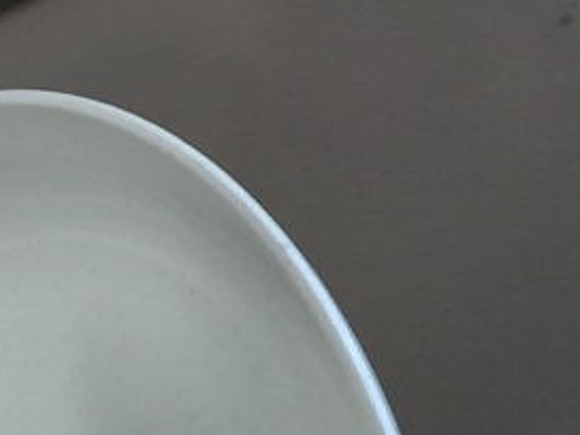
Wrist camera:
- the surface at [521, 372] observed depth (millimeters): 255
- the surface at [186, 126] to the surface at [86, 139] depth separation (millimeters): 97
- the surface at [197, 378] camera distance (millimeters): 211
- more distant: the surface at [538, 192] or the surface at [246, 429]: surface at [538, 192]
